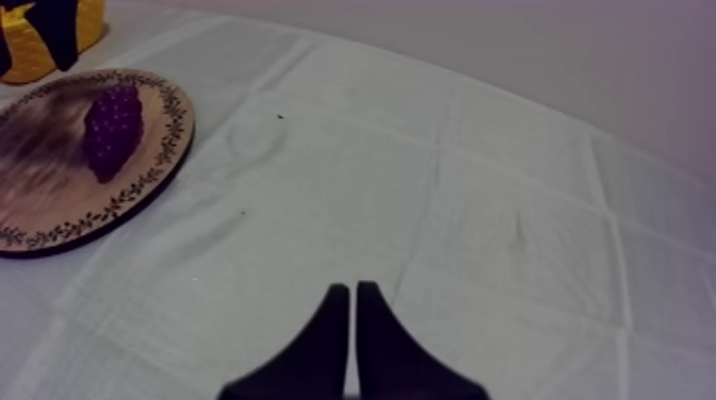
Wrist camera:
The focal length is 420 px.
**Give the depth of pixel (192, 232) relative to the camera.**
0.301 m

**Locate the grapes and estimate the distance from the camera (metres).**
(112, 129), 0.297 m

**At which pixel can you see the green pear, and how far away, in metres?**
I don't see the green pear anywhere in the frame.

